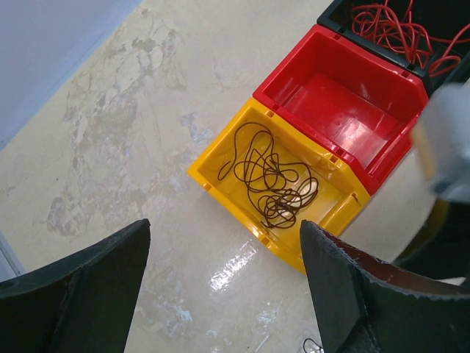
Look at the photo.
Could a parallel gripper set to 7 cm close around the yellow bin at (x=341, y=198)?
No
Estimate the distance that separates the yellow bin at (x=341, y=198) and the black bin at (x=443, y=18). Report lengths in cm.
Approx. 25.8 cm
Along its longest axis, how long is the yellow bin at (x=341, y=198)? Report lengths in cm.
Approx. 18.1 cm
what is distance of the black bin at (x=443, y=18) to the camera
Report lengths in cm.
Approx. 35.0 cm
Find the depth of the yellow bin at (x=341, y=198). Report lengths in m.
Approx. 0.337 m
